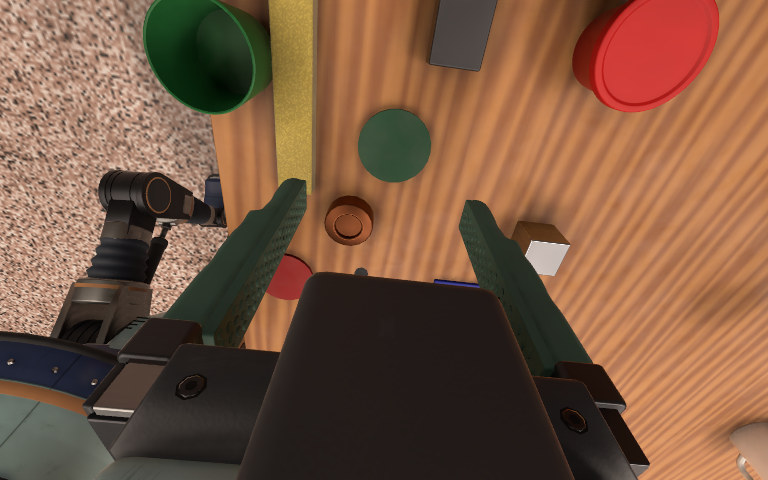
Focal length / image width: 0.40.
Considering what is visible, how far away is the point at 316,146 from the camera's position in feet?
1.118

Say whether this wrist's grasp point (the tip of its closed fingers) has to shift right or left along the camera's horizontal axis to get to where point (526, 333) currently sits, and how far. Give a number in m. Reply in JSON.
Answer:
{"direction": "right", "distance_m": 0.040}

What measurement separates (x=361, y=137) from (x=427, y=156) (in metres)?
0.071

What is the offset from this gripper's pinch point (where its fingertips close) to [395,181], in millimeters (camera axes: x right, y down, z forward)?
(12, -45, 185)

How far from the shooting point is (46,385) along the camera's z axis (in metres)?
0.382

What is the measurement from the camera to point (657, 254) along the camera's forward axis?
40.5 centimetres

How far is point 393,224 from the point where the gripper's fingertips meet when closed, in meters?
0.221

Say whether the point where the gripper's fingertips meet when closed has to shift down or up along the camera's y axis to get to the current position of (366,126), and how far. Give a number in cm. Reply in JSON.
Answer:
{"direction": "up", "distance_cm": 9.5}

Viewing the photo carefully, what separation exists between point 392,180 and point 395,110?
7.2 centimetres

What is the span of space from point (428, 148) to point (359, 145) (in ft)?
0.234

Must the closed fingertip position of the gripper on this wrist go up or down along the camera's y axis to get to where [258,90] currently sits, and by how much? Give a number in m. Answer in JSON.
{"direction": "up", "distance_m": 0.109}

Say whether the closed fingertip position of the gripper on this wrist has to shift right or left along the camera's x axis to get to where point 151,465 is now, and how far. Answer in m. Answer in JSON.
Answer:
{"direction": "left", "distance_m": 0.033}

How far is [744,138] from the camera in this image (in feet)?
1.080

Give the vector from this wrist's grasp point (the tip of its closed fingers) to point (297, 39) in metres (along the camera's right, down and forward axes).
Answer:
(-0.074, -0.150, 0.104)

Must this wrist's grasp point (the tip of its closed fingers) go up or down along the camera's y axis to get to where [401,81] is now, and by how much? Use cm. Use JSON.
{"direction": "up", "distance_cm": 13.2}

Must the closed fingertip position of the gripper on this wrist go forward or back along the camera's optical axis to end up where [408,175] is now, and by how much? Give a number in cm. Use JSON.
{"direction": "forward", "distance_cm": 18.1}

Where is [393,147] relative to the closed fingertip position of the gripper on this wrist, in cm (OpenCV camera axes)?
(0.9, -7.7, 16.5)

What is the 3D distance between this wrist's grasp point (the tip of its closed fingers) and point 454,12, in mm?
190

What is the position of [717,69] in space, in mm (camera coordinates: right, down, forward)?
(308, -157, 297)

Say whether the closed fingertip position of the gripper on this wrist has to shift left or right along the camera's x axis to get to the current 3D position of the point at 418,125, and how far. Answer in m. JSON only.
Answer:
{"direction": "right", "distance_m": 0.034}
